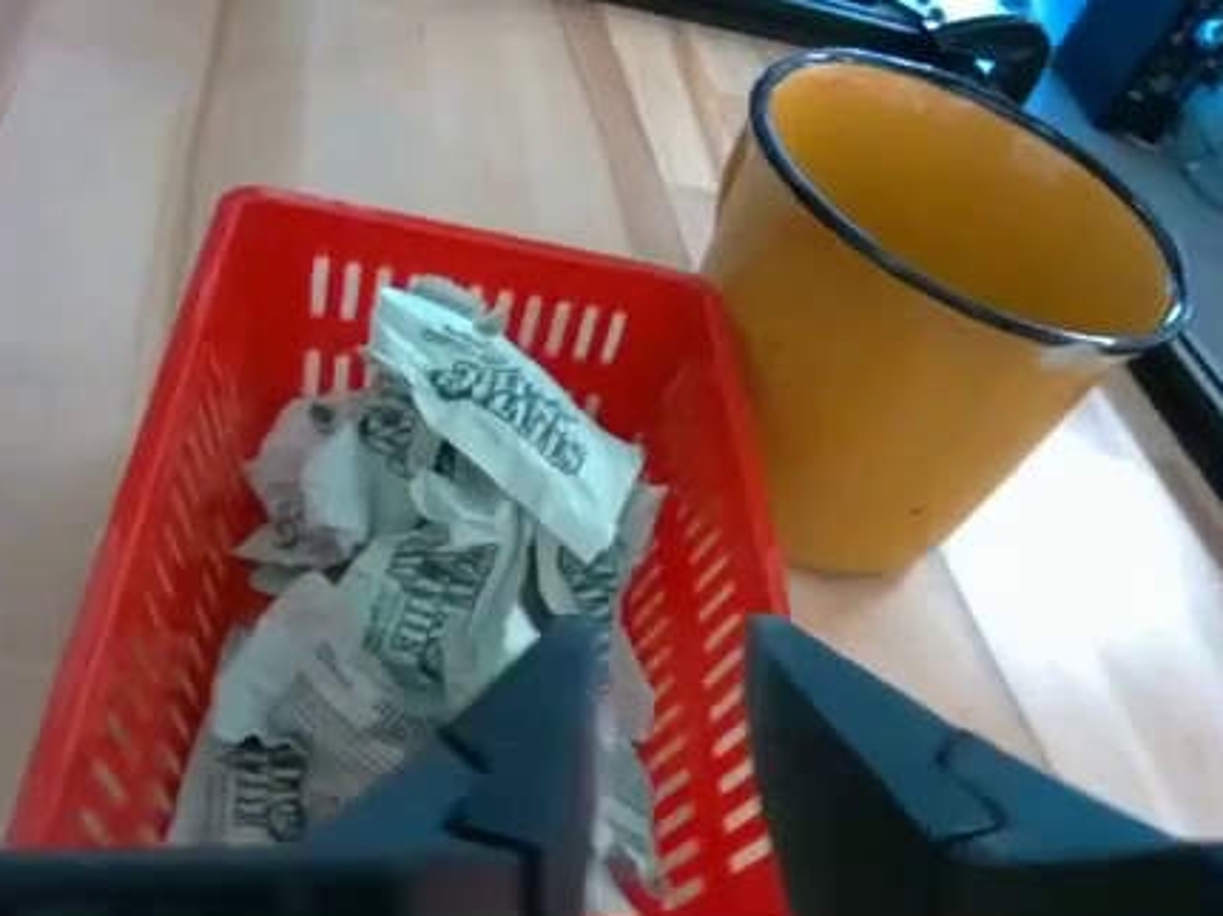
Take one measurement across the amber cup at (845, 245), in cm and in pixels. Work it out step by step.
Real size ~ 9.8 cm
Endpoints: (744, 130), (1028, 453)
Apparent size = sqrt((1028 - 744)**2 + (453 - 130)**2) = 430 px
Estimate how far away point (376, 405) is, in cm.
16.9
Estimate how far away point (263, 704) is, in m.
0.162
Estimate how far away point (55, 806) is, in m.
0.113
